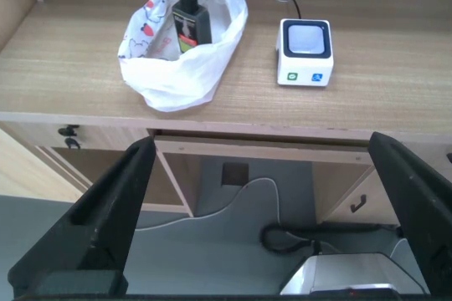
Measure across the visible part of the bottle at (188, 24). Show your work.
True size ≈ 6.5 cm
Opposite edges: (176, 27), (210, 20)
Size in the image = √((210 − 176)² + (27 − 20)²) = 35 px
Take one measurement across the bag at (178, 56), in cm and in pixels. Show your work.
True size ≈ 19.5 cm
Opposite edges: (118, 56), (231, 56)
Size in the image = 231 − 118 = 113 px
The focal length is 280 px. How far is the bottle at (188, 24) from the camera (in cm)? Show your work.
Depth = focal length × true size / size in the image = 280 × 6.5 / 35 = 52.0 cm
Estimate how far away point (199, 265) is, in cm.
103.8
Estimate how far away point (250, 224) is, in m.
1.117
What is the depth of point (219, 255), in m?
1.058
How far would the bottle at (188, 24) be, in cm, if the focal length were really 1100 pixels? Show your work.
Depth = focal length × true size / size in the image = 1100 × 6.5 / 35 = 204.3 cm
